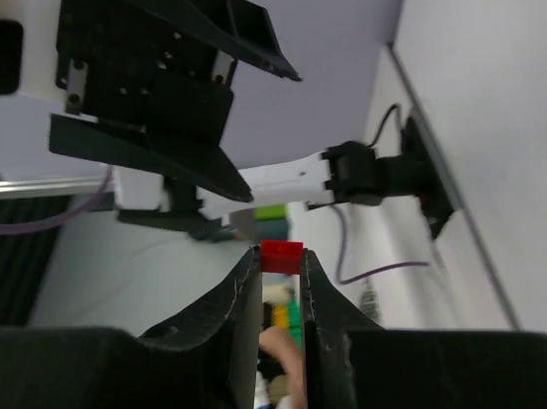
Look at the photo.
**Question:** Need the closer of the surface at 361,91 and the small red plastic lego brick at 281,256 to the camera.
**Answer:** The small red plastic lego brick at 281,256.

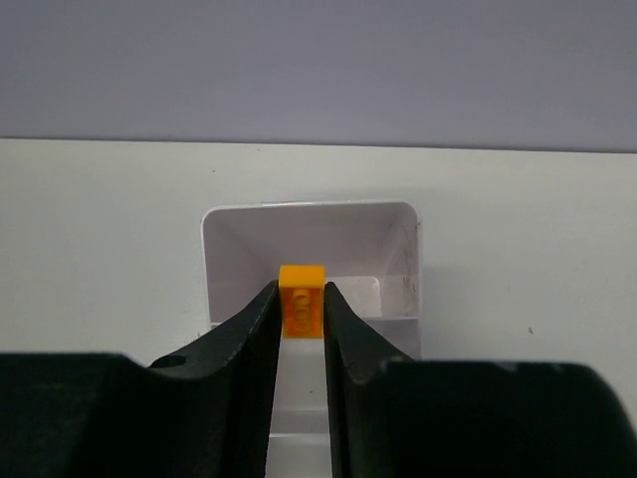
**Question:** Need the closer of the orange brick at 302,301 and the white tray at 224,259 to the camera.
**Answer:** The orange brick.

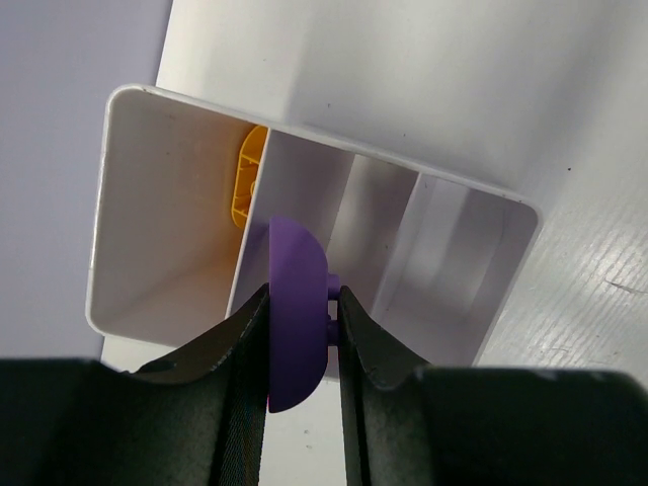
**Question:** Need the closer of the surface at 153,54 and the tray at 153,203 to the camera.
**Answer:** The tray at 153,203.

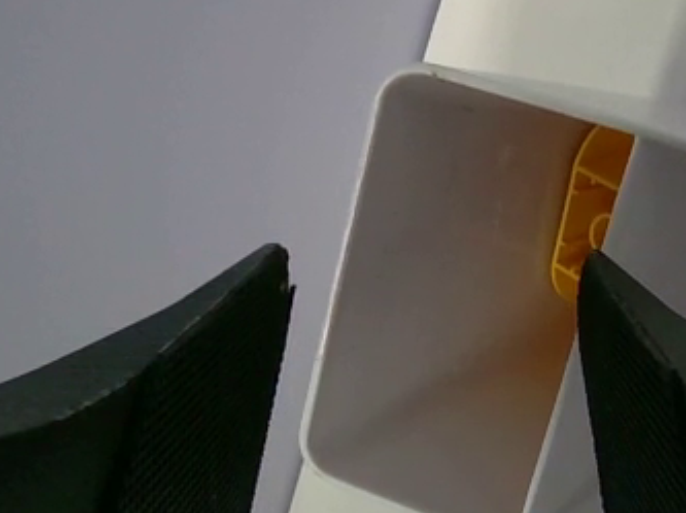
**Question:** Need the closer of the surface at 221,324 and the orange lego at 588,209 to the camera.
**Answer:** The surface at 221,324.

